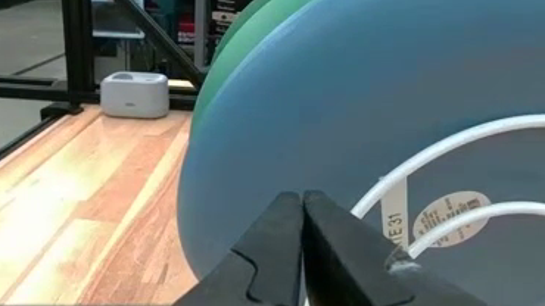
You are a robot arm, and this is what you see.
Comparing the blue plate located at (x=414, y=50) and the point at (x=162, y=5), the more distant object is the point at (x=162, y=5).
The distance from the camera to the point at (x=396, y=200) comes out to 17 cm.
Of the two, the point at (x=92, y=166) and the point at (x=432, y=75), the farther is the point at (x=92, y=166).
